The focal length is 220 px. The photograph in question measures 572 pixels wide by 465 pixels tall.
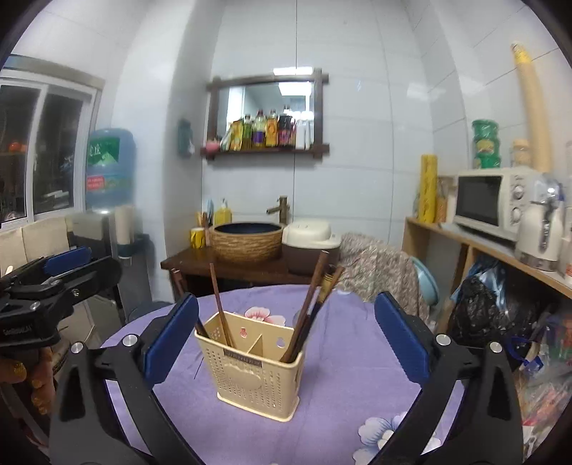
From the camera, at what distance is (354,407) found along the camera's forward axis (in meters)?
0.264

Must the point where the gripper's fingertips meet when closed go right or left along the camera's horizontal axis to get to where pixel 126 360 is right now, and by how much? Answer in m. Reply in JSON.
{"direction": "left", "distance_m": 0.058}

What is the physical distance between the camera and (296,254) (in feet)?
2.697

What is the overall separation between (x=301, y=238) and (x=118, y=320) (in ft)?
3.202

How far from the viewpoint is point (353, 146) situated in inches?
46.13

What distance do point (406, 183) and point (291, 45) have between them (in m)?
1.174

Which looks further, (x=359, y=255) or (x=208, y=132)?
(x=208, y=132)

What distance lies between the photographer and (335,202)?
1.244 m

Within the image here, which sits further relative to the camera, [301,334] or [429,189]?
[429,189]

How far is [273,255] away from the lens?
0.987 metres

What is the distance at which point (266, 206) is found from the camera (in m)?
1.296

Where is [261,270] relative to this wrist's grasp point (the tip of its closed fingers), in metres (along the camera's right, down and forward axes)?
(-0.106, 0.127, 0.768)

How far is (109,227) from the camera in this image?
735 mm

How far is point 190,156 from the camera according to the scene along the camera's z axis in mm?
1067

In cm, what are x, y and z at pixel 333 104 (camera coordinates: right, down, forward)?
(27.9, -75.1, 113.6)

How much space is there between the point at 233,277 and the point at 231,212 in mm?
551

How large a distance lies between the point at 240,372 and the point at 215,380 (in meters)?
0.080

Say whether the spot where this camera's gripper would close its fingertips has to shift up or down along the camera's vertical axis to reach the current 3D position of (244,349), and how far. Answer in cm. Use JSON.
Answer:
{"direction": "down", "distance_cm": 14.9}

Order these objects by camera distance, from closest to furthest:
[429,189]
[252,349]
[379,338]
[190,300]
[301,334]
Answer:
[190,300], [301,334], [252,349], [379,338], [429,189]

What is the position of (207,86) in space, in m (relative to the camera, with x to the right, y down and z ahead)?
(-0.523, -0.961, 1.166)

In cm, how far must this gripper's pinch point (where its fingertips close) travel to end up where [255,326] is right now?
20.1

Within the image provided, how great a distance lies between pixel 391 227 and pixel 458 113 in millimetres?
800

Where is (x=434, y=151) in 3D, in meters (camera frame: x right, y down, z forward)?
(0.927, -0.495, 1.086)

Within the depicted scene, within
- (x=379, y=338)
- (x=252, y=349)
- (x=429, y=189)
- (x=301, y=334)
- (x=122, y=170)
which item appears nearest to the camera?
(x=301, y=334)

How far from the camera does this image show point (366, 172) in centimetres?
118.9

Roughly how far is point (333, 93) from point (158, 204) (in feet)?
3.816
